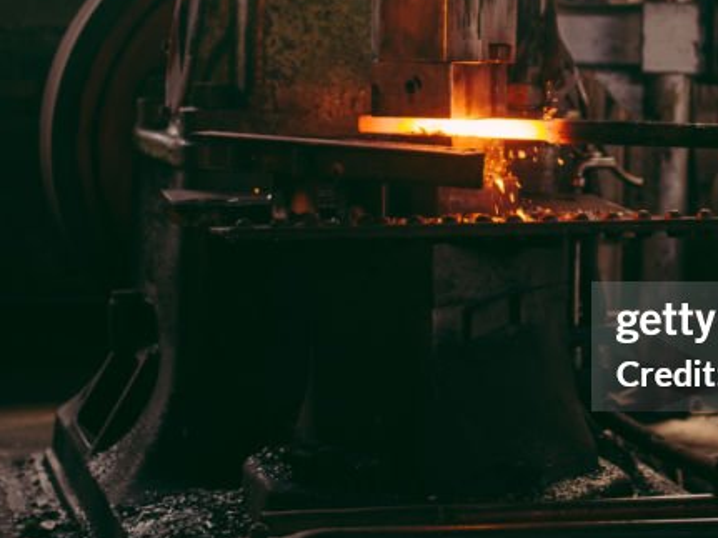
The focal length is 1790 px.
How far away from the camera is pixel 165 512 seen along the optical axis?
3181 millimetres

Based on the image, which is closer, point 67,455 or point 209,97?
point 209,97

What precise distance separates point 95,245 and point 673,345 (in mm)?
1695

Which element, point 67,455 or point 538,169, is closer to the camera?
point 538,169

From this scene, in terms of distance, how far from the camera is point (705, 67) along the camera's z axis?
4.84 metres

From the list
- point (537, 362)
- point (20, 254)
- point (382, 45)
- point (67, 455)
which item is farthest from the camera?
point (20, 254)

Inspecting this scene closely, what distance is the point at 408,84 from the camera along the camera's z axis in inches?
102

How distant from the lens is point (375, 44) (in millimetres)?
2709

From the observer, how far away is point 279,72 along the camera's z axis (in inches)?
127

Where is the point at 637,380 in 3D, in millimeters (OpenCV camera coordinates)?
(720, 288, 4633)

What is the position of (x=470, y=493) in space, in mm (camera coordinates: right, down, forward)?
(189, 378, 3048)

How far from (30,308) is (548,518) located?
323cm

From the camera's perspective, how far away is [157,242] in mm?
3669

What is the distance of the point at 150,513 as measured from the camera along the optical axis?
3.18 metres

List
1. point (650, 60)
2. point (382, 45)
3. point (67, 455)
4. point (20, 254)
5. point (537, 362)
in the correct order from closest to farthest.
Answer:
point (382, 45) → point (537, 362) → point (67, 455) → point (650, 60) → point (20, 254)

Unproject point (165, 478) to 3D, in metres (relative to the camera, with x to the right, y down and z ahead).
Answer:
(-0.36, 0.39, 3.37)

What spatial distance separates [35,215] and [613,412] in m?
2.36

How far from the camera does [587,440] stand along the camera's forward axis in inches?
129

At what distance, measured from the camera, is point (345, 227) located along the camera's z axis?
237cm

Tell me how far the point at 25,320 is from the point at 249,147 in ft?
10.7

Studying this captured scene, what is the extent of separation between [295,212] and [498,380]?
0.78 metres

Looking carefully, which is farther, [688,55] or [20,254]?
[20,254]

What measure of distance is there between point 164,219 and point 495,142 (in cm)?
126
